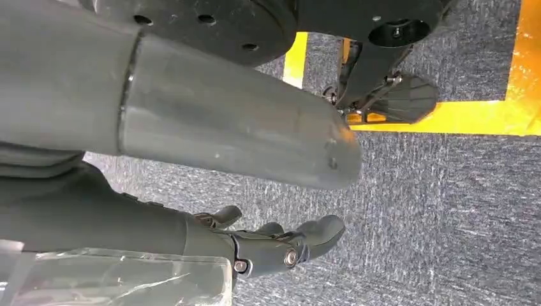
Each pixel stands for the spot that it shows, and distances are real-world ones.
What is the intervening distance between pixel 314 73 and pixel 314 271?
495 millimetres

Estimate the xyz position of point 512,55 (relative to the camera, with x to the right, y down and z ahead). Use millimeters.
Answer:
(429, -177, 485)

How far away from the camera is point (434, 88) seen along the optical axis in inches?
21.34

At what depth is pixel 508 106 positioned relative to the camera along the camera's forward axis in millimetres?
486

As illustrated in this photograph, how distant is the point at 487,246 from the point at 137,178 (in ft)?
3.544

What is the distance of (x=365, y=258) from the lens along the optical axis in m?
0.610

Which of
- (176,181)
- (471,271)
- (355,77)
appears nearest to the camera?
(355,77)

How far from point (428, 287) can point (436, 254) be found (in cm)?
7.0

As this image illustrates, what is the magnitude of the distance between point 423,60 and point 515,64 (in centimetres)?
14.7

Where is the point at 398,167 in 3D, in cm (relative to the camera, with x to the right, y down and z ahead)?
(26.9, 2.6, 58.2)

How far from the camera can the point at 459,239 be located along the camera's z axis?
518mm

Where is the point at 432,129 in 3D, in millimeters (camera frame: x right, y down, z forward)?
(323, -52, 549)

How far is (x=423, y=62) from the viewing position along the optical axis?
1.845 ft

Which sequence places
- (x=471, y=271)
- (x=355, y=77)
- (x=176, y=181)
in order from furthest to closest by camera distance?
(x=176, y=181), (x=471, y=271), (x=355, y=77)

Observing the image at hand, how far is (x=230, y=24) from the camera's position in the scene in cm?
14.1

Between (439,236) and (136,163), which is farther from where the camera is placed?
(136,163)

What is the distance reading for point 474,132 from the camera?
511 mm

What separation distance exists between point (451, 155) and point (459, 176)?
0.043m

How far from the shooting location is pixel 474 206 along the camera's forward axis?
1.664 feet

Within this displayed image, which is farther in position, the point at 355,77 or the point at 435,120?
the point at 435,120

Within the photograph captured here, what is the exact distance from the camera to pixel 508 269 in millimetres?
479

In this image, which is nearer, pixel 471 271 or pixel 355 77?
pixel 355 77

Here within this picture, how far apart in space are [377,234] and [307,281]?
21.4 cm
